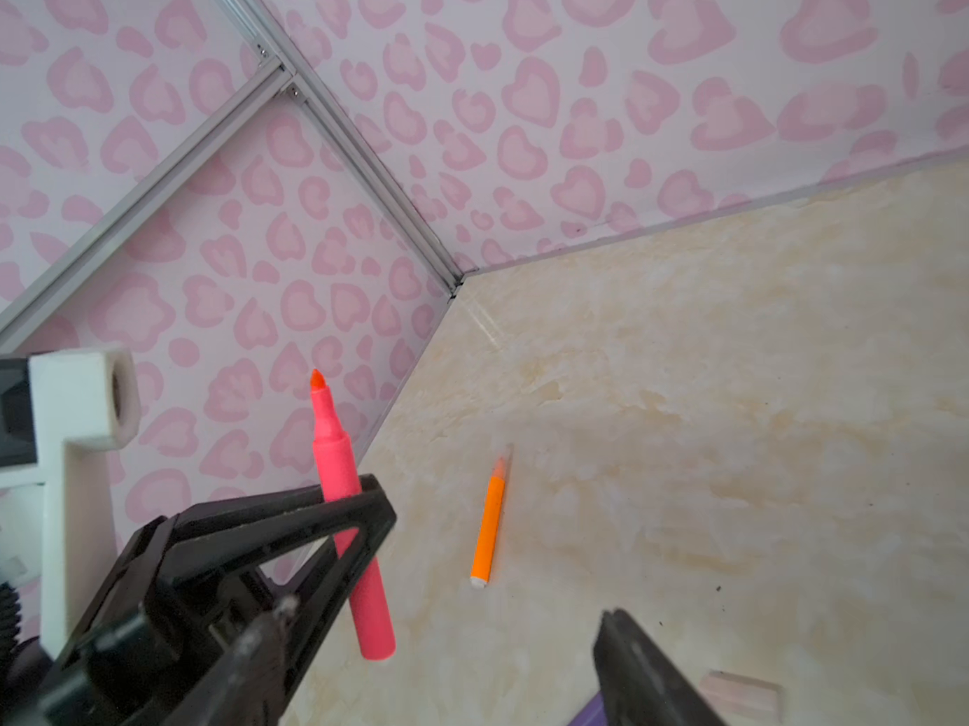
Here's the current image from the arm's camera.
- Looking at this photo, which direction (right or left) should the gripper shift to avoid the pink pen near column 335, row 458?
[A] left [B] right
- [B]
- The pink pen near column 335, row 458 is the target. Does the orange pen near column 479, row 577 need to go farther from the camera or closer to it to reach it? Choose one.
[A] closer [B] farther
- [A]
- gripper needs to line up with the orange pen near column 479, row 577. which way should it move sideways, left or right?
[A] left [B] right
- [B]
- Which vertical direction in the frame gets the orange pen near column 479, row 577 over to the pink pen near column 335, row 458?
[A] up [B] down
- [A]
